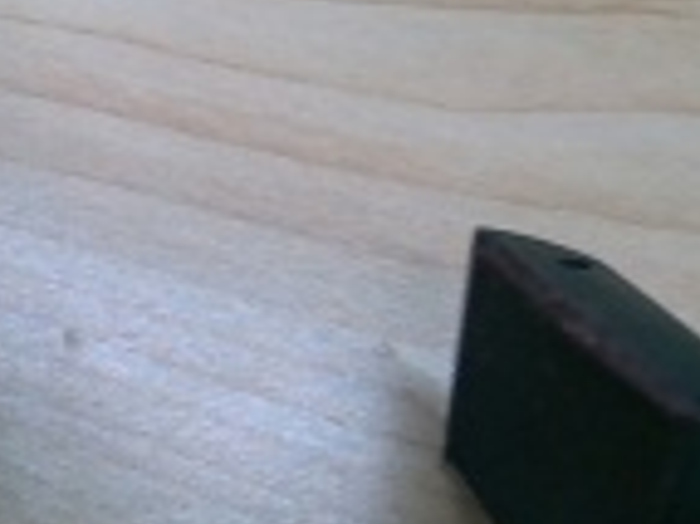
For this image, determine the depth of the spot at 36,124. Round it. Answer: about 5 inches
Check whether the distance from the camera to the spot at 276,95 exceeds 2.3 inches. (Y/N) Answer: Y
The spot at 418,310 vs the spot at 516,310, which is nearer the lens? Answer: the spot at 516,310
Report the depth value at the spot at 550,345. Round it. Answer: about 3 inches
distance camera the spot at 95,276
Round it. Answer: about 5 inches
